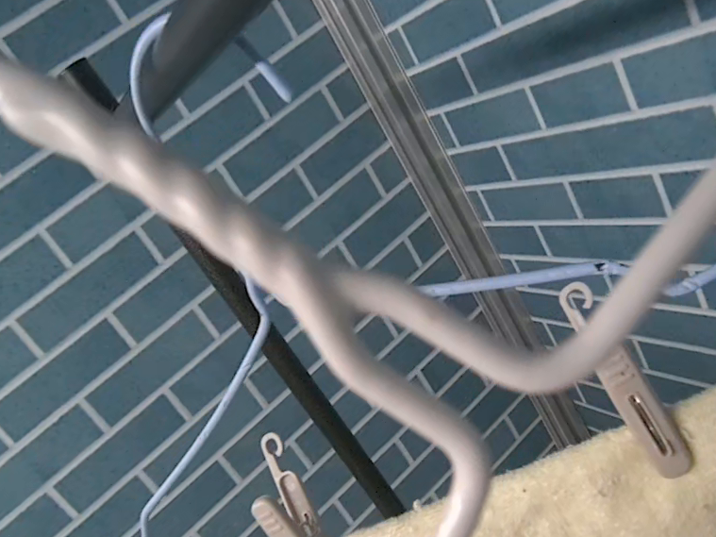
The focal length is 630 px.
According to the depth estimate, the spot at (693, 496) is 24 cm from the camera.
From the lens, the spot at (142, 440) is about 58 cm away.
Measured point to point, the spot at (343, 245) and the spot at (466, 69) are 20 cm apart.
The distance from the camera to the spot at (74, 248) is 55 cm.
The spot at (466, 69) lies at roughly 55 cm from the camera.
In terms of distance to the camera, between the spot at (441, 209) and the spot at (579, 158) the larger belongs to the spot at (441, 209).
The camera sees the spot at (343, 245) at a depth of 65 cm.
